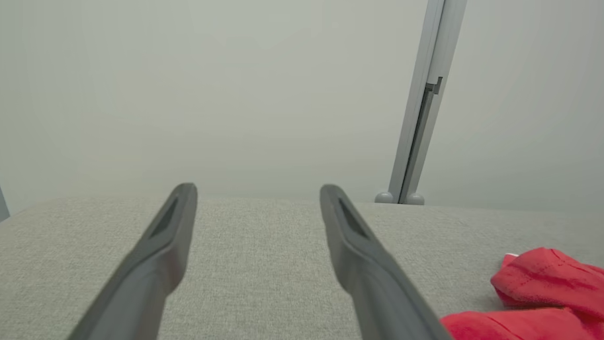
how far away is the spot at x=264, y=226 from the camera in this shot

38.5 centimetres

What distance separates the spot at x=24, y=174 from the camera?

73.3 centimetres

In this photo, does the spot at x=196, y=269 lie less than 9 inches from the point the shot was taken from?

no

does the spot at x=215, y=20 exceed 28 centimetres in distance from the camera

yes

